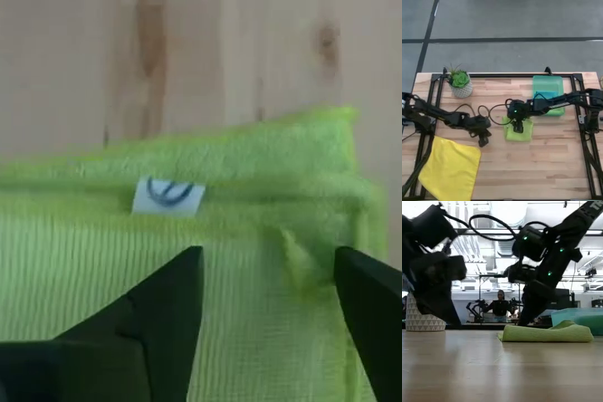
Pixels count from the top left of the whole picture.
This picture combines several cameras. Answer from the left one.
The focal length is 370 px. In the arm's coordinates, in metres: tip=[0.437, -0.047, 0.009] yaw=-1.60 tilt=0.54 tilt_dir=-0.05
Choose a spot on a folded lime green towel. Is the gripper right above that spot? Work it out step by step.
Folded lime green towel: pixel (124, 268)
Spot straight below the gripper: (274, 261)
Gap right in the image: about -0.050 m
Gap up in the image: about -0.002 m
Image right, in the arm's axes = (cos(yaw), sin(yaw)) = (cos(-1.60), sin(-1.60)) = (-0.029, -1.000)
Image up, in the arm's axes = (-sin(yaw), cos(yaw)) = (1.000, -0.029)
Move = gap right * image right + gap up * image up = -0.050 * (-0.029, -1.000) + (-0.002) * (1.000, -0.029) = (-0.001, 0.050) m
New position = tip + move = (0.437, -0.047) + (-0.001, 0.050) = (0.436, 0.003) m
Distance to move = sqrt((-0.001)^2 + 0.050^2) = 0.050 m
Lined up (within 0.02 m)? 0.050 >= 0.02, so no
